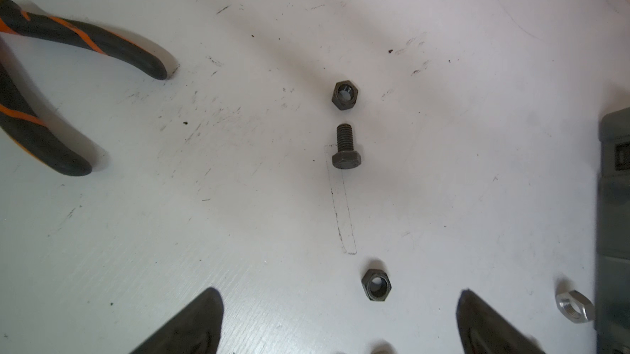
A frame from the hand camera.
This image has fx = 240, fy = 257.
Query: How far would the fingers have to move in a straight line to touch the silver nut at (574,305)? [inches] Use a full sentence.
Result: The distance separating the silver nut at (574,305) from the fingertips is 10.2 inches.
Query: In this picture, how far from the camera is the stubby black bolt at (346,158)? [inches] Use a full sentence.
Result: In this image, the depth of the stubby black bolt at (346,158) is roughly 7.4 inches.
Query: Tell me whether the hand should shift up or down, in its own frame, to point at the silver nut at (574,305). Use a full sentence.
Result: In the tool frame, pointing straight at the silver nut at (574,305) requires the gripper to move down.
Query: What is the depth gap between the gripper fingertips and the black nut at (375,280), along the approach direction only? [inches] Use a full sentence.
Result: Moving straight along its axis, the tool tip reaches the level of the black nut at (375,280) after 3.0 inches.
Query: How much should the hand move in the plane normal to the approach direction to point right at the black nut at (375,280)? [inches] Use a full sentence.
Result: To line the gripper up with the black nut at (375,280) in its own frame, it should move 1.2 inches right and 3.0 inches down.
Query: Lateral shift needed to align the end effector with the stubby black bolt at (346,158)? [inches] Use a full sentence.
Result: With respect to the gripper tips, the lateral displacement of the stubby black bolt at (346,158) is 0.3 inches right.
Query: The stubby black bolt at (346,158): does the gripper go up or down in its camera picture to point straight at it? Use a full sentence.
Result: In the wrist camera image, pointing straight at the stubby black bolt at (346,158) requires the gripper to move up.
